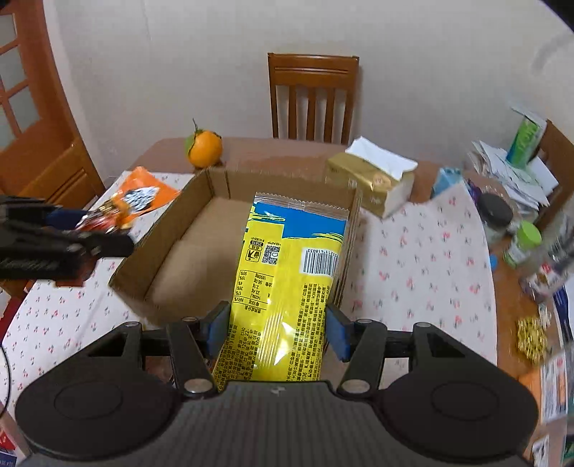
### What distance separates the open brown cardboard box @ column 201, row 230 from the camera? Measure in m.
approx. 0.403 m

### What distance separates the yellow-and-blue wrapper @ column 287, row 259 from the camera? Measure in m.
approx. 0.150 m

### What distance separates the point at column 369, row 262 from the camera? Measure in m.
approx. 0.361 m

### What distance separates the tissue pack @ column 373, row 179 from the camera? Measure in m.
approx. 0.394 m

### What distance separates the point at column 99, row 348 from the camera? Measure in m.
approx. 0.068 m

